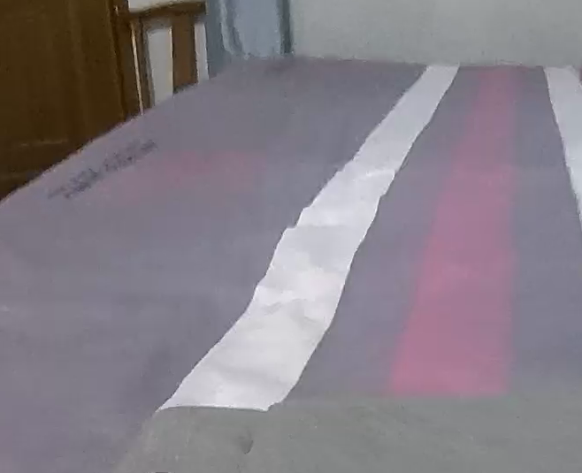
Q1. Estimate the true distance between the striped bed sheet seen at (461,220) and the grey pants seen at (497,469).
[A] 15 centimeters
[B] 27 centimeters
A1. [B] 27 centimeters

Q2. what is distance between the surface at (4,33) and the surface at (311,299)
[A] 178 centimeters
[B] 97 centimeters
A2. [A] 178 centimeters

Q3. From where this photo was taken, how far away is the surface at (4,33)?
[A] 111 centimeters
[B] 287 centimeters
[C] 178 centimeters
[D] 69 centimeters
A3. [C] 178 centimeters

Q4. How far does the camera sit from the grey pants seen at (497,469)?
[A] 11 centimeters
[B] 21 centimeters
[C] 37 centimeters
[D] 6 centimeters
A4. [B] 21 centimeters

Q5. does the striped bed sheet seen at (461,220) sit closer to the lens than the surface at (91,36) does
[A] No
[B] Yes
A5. [B] Yes

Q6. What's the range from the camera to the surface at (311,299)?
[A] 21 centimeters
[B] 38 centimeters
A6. [B] 38 centimeters

